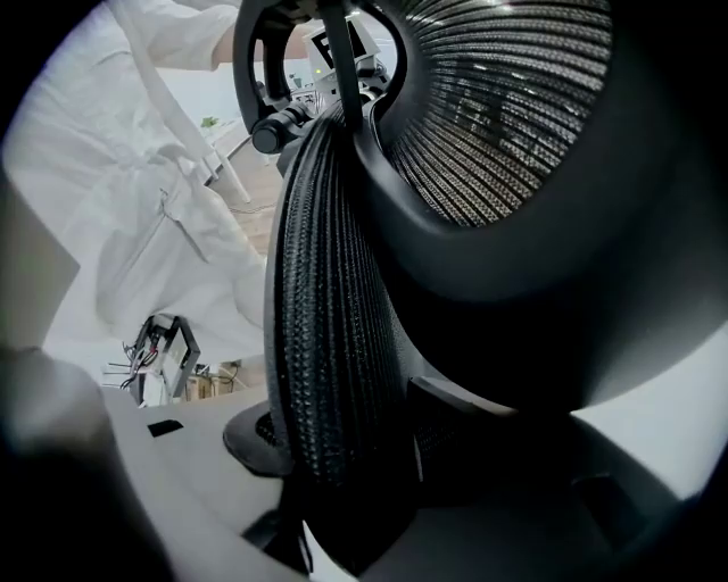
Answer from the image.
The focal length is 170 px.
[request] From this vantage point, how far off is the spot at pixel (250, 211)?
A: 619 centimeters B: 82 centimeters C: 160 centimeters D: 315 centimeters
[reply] C: 160 centimeters
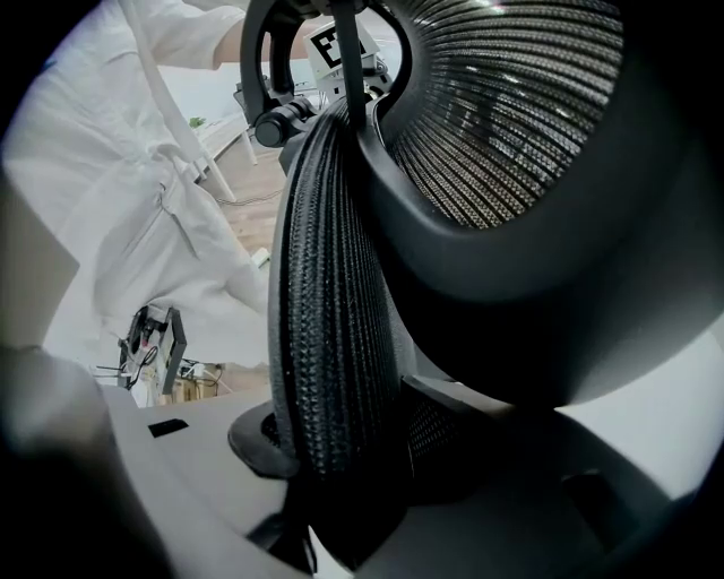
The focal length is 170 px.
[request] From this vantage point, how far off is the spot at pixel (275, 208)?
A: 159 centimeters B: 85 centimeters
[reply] A: 159 centimeters
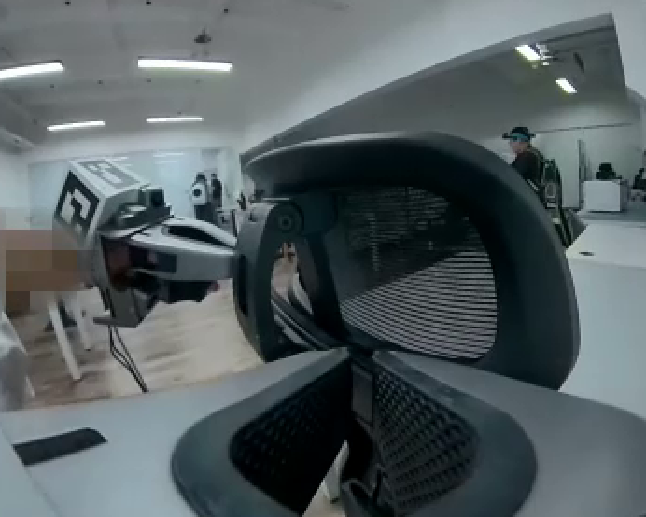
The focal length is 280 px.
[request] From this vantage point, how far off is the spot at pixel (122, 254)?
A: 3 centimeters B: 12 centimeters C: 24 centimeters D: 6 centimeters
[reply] C: 24 centimeters
